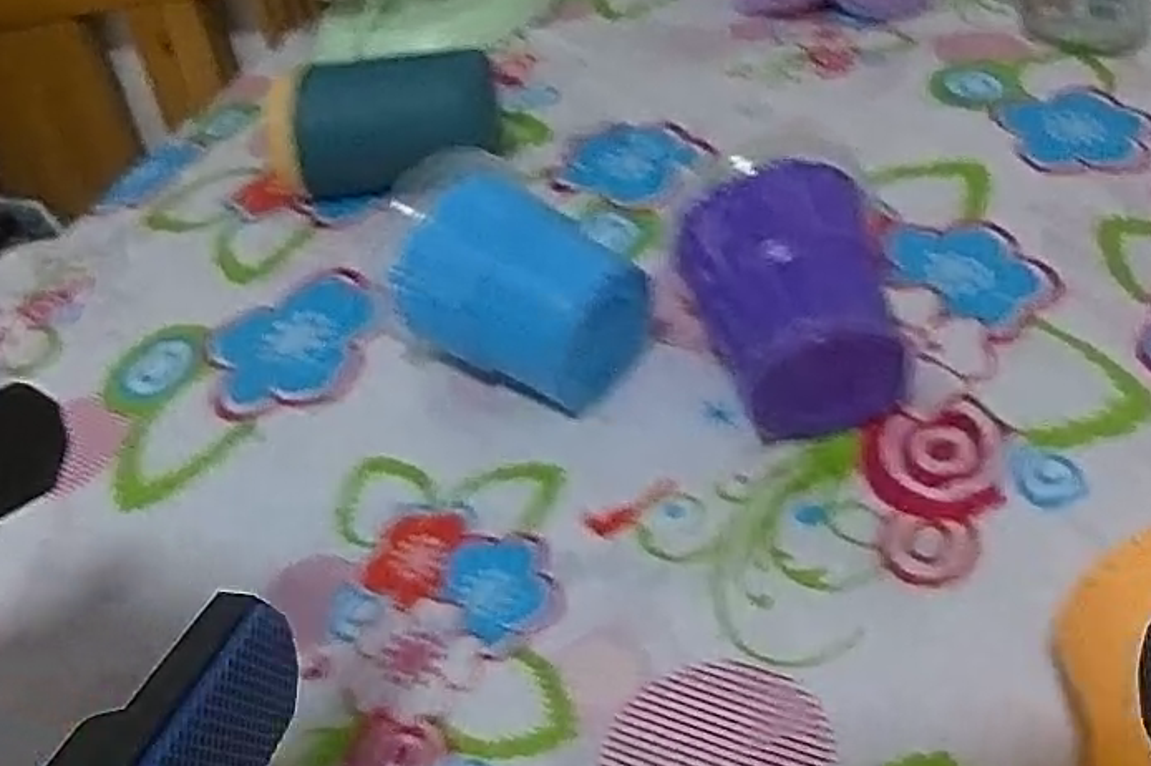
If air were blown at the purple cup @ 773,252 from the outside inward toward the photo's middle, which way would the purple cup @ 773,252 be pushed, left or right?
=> Left.
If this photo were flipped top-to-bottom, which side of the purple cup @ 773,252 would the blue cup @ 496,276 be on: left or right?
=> Left.
